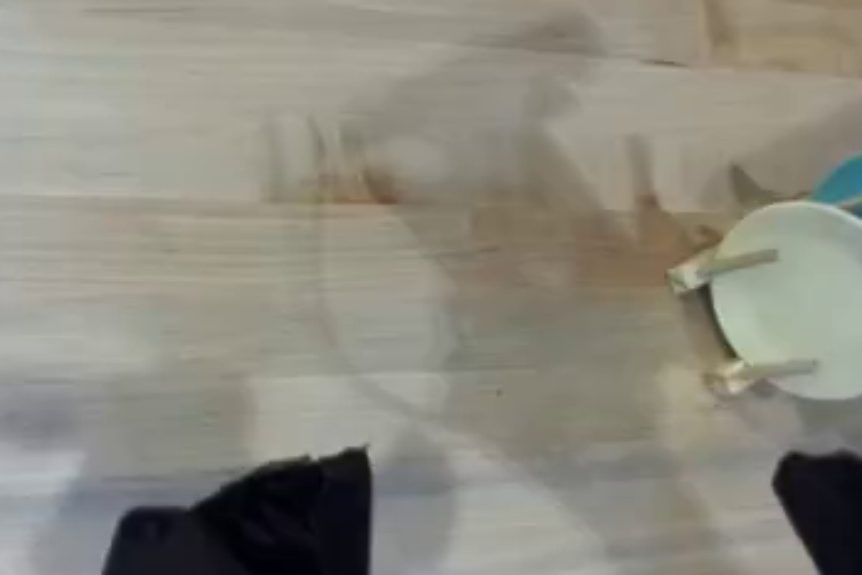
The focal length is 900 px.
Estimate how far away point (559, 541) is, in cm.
51.6
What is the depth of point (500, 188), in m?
0.51
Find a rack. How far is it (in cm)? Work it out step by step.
Position in the image: (724, 324)
Edges: (758, 210), (845, 399)
Apparent size = sqrt((845 - 758)**2 + (399 - 210)**2) = 208 px
Actual size ~ 11.4 cm
Depth = focal length * actual size / apparent size = 900 * 11.4 / 208 = 49.3 cm
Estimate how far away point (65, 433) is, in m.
0.43
